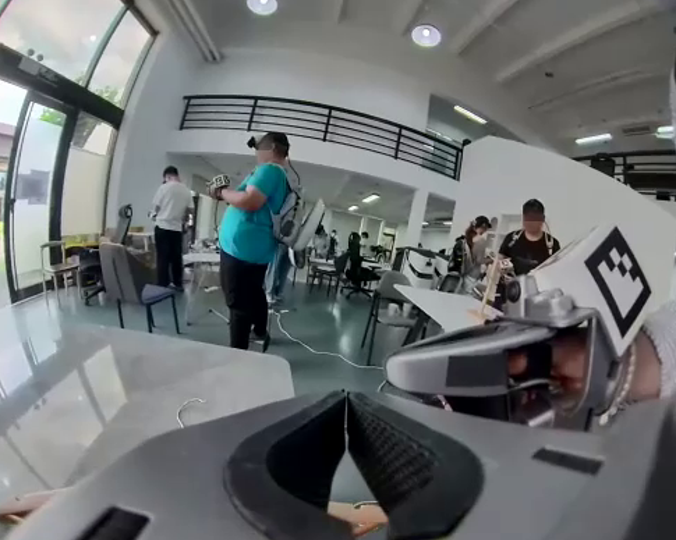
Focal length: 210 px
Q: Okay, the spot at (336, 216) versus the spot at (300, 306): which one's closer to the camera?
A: spot at (300, 306)
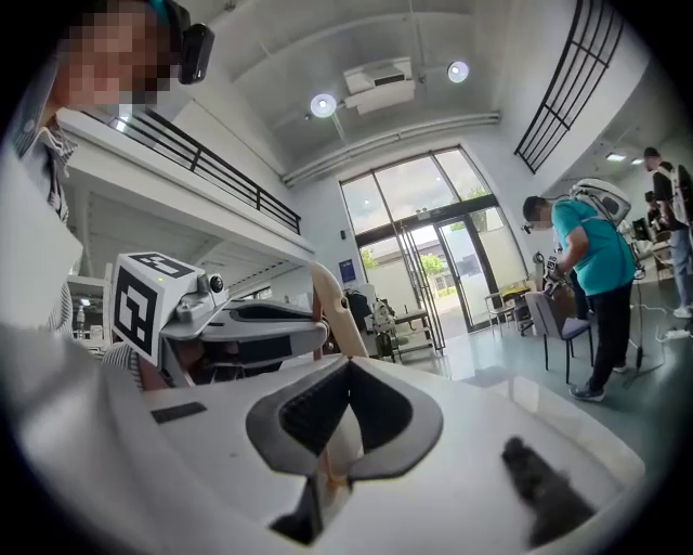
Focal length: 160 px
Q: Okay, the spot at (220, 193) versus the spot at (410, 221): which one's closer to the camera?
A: spot at (220, 193)
